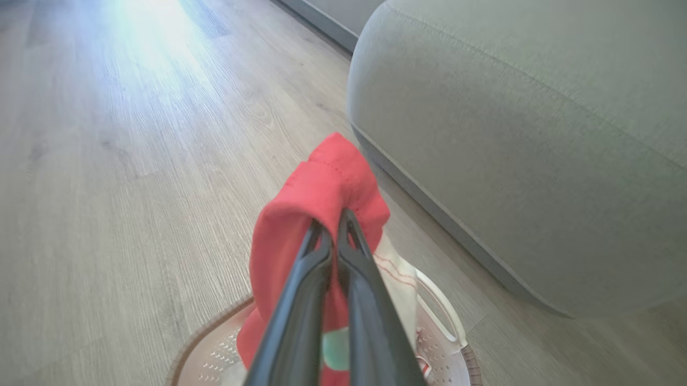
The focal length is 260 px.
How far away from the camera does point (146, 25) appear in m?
1.054

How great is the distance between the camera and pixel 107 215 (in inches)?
20.66

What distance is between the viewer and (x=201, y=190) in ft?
1.881

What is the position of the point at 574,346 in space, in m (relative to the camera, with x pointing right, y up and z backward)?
(0.398, -0.278, -0.426)

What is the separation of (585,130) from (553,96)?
0.046m

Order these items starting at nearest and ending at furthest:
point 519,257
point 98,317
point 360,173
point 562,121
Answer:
point 360,173 → point 562,121 → point 519,257 → point 98,317

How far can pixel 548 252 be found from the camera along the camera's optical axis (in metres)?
0.317

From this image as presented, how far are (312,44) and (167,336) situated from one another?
3.295 feet

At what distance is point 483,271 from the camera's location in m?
0.501

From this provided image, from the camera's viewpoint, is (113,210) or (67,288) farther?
(113,210)

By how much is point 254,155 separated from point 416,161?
0.398 m

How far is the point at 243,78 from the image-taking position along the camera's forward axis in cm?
84.7

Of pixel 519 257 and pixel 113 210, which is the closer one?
pixel 519 257

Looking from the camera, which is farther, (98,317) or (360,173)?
(98,317)

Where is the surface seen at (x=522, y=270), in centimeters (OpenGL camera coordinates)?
(25.1, -12.0, -35.7)

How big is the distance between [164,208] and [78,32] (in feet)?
3.533

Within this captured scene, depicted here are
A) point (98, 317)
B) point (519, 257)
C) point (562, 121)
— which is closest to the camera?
point (562, 121)

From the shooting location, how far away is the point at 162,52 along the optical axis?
0.926 metres

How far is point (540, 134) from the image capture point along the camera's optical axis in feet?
0.912

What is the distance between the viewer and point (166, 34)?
1.012 m

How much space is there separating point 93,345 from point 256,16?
124.7cm

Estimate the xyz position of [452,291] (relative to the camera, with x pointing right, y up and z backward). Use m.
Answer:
(0.202, -0.195, -0.474)

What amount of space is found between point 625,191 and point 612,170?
0.93 inches
